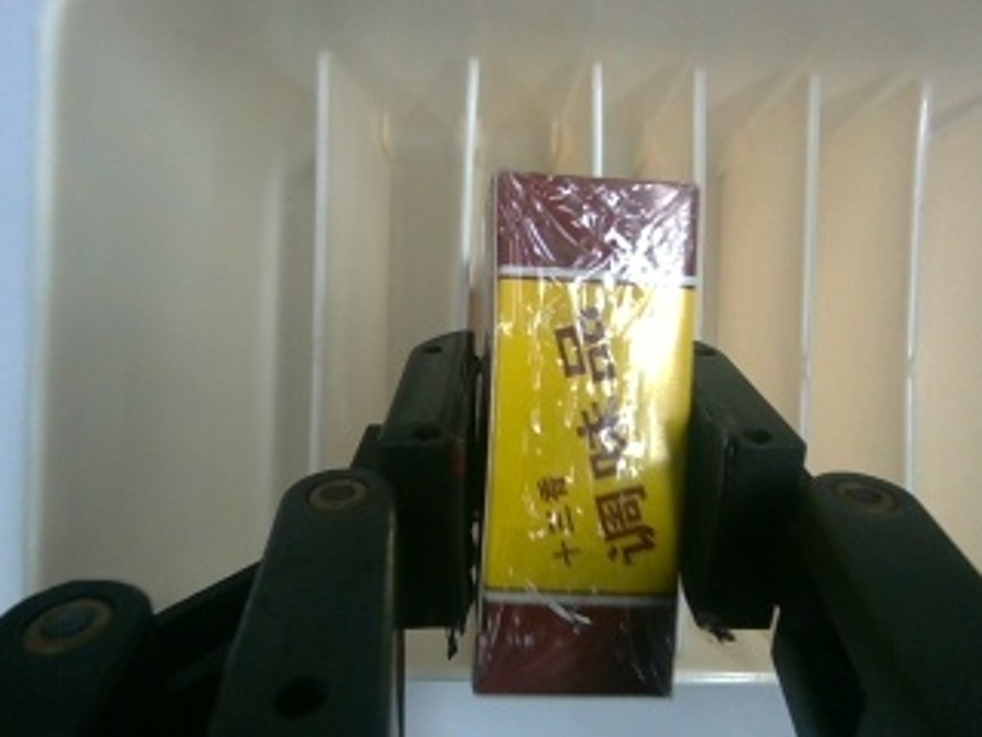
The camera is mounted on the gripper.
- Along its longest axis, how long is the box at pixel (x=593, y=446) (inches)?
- 2.4 in.
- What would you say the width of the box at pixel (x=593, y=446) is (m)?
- 0.024 m.
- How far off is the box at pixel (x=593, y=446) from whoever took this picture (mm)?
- 78 mm.
